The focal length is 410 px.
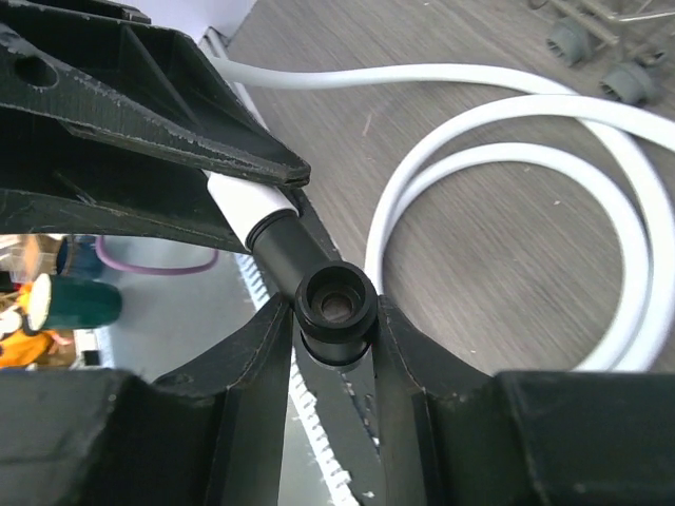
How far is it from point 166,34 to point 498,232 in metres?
0.256

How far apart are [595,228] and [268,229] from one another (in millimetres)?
240

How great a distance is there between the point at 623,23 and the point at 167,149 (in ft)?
0.947

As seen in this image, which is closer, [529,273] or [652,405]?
[652,405]

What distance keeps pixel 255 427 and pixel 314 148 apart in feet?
1.349

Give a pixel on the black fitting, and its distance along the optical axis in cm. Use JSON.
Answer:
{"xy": [335, 300], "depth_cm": 12.7}

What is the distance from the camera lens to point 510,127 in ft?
1.048

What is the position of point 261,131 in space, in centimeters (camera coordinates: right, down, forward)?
(-2.8, -4.4, 14.8)

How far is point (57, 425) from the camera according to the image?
0.102ft

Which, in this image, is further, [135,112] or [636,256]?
[636,256]

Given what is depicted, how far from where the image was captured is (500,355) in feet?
0.980

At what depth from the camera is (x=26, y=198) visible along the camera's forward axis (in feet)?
0.411

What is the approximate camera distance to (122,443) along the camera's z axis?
0.036m

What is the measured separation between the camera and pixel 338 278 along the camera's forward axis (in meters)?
0.123

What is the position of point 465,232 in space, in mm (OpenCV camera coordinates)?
(101, -16, 331)

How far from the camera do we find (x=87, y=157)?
14.5 cm

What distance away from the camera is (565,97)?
277 mm

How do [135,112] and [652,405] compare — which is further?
[135,112]
